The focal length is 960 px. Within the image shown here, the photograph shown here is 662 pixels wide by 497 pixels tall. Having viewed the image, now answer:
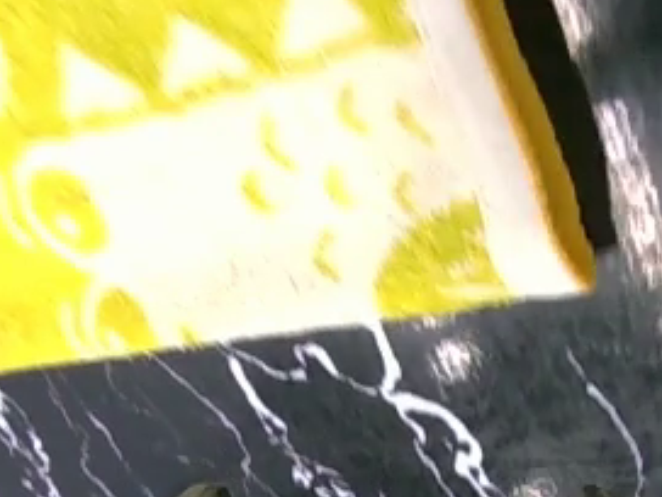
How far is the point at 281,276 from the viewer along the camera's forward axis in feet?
0.75

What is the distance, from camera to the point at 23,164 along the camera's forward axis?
25.5cm

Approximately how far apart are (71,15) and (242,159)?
0.05 m

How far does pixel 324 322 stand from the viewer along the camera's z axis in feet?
0.75

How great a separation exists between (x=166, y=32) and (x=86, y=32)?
0.02 m

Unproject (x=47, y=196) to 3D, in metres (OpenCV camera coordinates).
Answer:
(-0.073, -0.013, 0.257)

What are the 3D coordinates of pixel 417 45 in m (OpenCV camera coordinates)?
(0.016, -0.036, 0.178)

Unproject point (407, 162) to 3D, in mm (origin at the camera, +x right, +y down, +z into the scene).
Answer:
(16, -17, 193)

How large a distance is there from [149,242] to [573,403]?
113 mm

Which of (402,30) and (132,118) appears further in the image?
(132,118)

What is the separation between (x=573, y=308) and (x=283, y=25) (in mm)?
82

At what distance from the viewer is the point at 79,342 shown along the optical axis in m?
0.28

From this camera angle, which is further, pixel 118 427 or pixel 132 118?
pixel 118 427

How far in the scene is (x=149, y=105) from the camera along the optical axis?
0.735 feet

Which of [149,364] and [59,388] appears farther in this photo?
[59,388]

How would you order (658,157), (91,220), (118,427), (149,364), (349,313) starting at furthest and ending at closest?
(118,427), (149,364), (91,220), (349,313), (658,157)

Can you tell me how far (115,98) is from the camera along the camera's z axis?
0.23m

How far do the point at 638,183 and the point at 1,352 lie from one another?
0.21 meters

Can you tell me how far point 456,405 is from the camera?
232 millimetres

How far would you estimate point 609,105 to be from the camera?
174 mm

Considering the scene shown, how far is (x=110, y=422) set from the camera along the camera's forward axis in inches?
12.40

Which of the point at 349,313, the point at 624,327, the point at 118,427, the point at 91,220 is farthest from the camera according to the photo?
the point at 118,427

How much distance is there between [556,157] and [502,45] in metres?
0.02
